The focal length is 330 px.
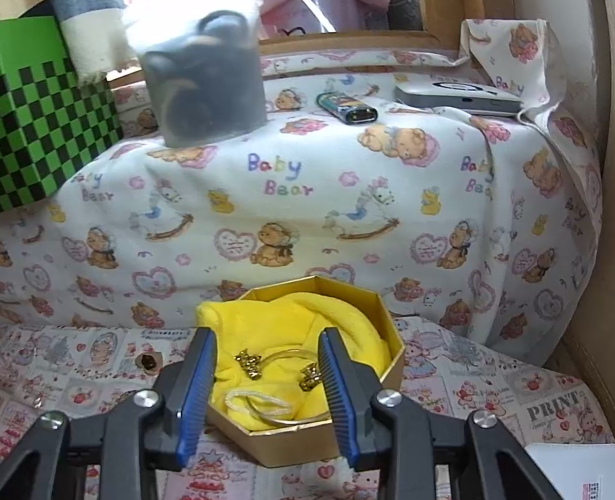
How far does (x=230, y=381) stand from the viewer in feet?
0.612

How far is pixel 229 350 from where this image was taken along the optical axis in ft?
0.633

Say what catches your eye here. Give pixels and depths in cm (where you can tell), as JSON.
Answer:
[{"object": "green checked box", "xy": [12, 131], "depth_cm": 13.3}, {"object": "clear bangle", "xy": [270, 419]}, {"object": "grey plastic tub", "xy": [205, 83], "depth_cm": 17.3}, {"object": "gold octagonal box", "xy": [394, 362], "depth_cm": 15.7}, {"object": "dark stone", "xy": [147, 362], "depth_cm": 21.7}, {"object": "lighter", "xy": [348, 106], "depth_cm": 19.6}]

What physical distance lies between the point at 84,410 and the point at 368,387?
0.218 m

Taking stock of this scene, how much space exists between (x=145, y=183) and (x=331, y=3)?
0.290 m

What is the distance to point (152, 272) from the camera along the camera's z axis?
0.224 meters

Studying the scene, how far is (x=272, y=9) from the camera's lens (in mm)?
288

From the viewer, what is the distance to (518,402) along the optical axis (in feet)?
0.589

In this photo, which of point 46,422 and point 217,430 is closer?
point 46,422

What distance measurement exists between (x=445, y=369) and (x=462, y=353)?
24mm

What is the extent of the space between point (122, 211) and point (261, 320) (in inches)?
4.74

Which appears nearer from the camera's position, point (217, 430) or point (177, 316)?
point (217, 430)

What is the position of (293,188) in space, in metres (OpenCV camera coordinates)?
(-0.008, -0.036, 0.187)

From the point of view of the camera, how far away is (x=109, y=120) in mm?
243

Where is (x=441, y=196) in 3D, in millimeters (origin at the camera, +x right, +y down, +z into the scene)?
(86, -34, 196)

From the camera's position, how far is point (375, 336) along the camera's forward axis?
189mm

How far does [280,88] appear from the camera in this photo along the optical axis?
10.03 inches

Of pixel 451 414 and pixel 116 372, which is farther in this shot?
pixel 116 372
